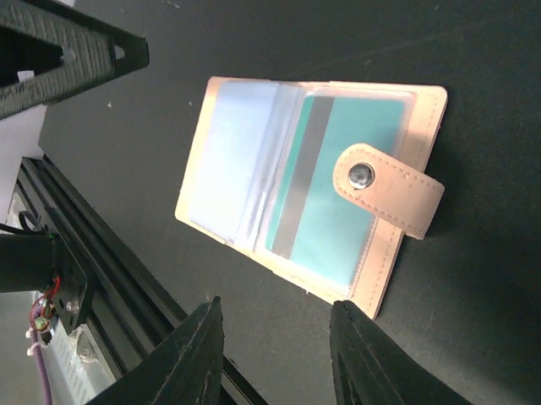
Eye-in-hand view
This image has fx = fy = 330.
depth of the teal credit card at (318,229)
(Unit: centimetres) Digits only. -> 16.1
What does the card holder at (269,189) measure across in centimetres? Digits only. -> 10.4
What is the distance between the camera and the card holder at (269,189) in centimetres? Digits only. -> 18.3
